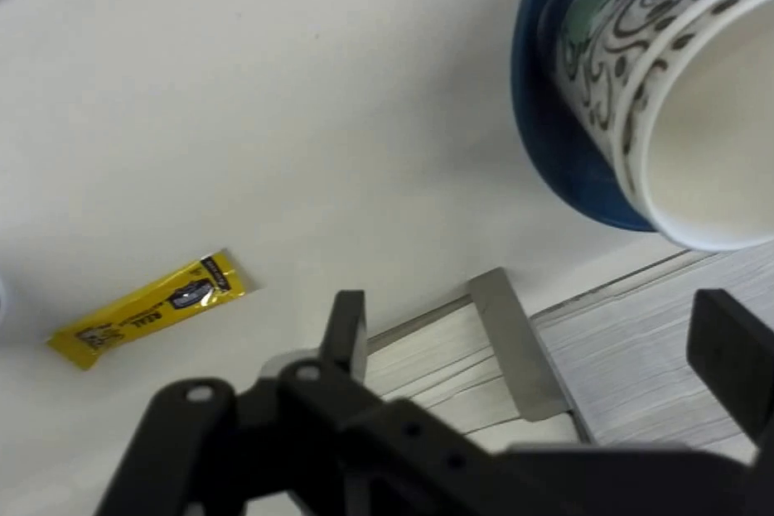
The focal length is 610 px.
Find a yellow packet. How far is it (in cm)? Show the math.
Position in the image: (201, 286)
Edges: (61, 353), (235, 270)
Span in the image = √((235 − 61)² + (353 − 270)²) = 193 px
Actual span ≈ 11.1 cm
Distance from the camera = focal length × actual span / span in the image = 610 × 11.1 / 193 = 35.1 cm
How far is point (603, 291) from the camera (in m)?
0.387
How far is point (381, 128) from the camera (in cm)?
30.5
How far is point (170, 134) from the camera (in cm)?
28.8
